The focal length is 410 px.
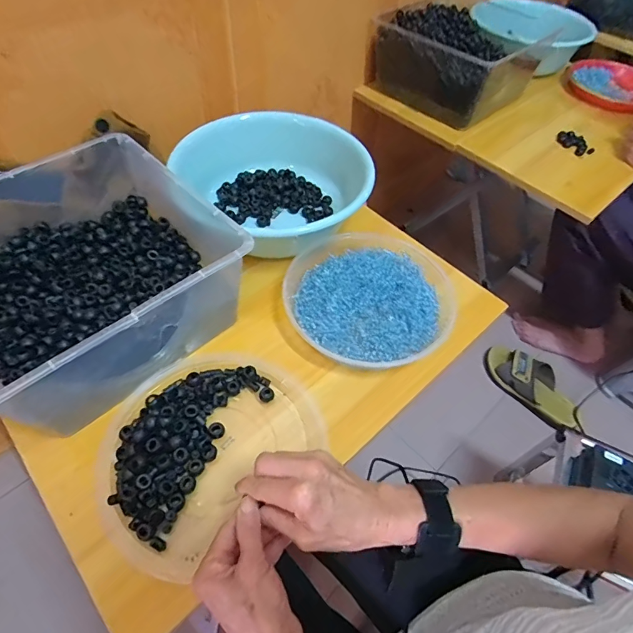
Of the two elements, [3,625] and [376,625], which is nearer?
[376,625]

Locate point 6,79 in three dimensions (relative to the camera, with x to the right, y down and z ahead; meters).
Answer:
(-0.392, -0.300, 0.521)

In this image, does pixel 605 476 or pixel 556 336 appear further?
pixel 556 336

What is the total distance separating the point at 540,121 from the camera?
0.851m

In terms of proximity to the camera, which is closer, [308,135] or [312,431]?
[312,431]

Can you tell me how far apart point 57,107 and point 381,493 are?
648 mm

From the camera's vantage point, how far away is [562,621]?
26.0 centimetres

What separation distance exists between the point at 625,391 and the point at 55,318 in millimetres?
1222

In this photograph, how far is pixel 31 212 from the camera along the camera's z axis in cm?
54.6

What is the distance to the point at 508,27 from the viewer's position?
3.207 ft

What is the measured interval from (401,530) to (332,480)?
70 millimetres

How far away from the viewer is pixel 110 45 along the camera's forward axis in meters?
0.574

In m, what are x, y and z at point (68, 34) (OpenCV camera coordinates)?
(-0.324, -0.368, 0.538)

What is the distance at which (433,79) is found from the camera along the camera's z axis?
83.6 cm

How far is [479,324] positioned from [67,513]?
21.05 inches

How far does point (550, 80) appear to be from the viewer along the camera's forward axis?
93.1 centimetres

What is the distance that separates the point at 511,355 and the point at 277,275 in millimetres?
733

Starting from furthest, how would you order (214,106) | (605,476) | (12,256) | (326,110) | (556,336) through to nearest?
(556,336) > (326,110) > (214,106) > (605,476) > (12,256)

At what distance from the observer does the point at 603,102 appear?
91.3cm

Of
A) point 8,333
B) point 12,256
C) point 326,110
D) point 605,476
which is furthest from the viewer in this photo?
point 326,110

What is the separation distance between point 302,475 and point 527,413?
0.870 metres

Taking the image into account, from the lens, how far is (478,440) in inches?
38.45

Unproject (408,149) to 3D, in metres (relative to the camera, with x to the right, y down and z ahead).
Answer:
(0.274, -0.500, 1.229)
